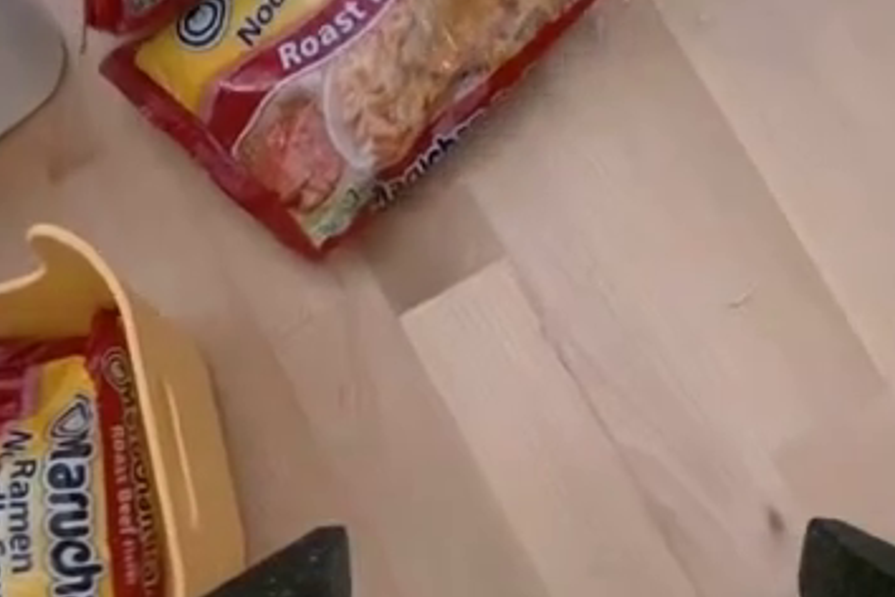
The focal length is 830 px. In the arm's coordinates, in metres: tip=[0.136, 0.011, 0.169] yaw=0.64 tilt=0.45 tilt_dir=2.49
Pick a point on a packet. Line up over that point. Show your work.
Packet: at (319, 79)
Going straight down, the gripper lands at: (597, 516)
Gap right in the image ≈ -0.086 m
Gap up in the image ≈ 0.138 m
Image right, in the arm's axes = (cos(yaw), sin(yaw)) = (cos(0.64), sin(0.64)) = (0.802, 0.597)
Image up, in the arm's axes = (-sin(yaw), cos(yaw)) = (-0.597, 0.802)
Move = gap right × image right + gap up × image up = -0.086 × (0.802, 0.597) + 0.138 × (-0.597, 0.802) = (-0.151, 0.059) m
Goal = tip + move = (0.136, 0.011) + (-0.151, 0.059) = (-0.015, 0.070) m
Distance to move = √((-0.151)² + 0.059²) = 0.162 m
Lined up to begin with (within 0.02 m)? 0.162 ≥ 0.02, so no
